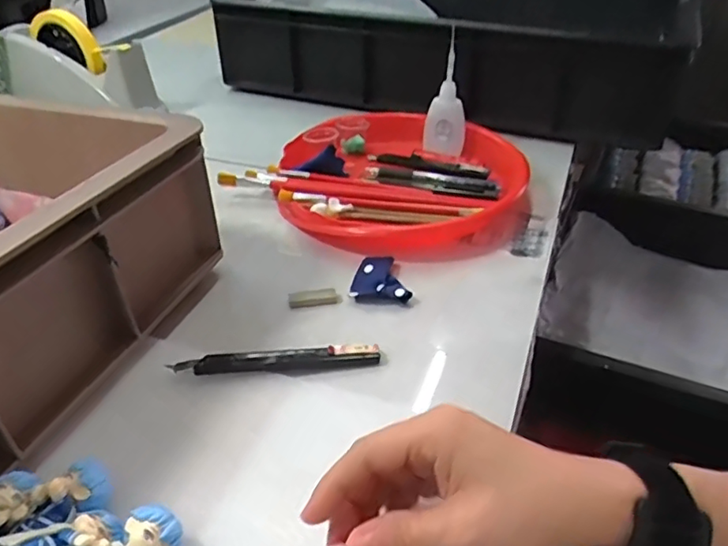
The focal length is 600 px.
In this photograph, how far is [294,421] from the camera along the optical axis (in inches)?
14.04

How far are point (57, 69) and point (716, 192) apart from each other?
1.022 metres

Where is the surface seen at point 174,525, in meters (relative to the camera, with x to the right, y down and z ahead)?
(-0.090, 0.120, 0.283)

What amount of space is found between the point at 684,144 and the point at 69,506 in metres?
1.167

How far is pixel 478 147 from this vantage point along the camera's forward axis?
633 millimetres

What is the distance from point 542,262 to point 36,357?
374 mm

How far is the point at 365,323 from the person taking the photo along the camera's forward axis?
0.434 meters

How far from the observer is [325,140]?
62.2 cm

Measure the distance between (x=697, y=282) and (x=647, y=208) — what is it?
0.409 feet

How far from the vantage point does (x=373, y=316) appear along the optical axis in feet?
1.443

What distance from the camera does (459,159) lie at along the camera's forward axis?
627 millimetres

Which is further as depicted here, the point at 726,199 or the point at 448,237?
the point at 726,199

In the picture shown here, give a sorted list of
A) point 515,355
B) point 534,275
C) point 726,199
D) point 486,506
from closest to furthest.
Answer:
point 486,506 < point 515,355 < point 534,275 < point 726,199

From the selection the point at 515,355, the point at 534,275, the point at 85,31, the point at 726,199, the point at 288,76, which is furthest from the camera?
the point at 726,199

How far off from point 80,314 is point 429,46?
0.468m

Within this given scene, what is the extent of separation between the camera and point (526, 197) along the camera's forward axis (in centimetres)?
56.6

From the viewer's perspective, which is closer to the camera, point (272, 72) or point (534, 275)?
point (534, 275)

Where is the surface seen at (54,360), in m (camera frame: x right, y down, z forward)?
(-0.178, 0.050, 0.341)

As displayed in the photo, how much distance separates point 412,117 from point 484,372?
352 millimetres

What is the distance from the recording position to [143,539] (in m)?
0.273

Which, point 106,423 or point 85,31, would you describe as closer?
point 106,423

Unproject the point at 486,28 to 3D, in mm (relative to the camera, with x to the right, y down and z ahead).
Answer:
(131, -262, 635)

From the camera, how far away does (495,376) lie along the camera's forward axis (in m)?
0.402
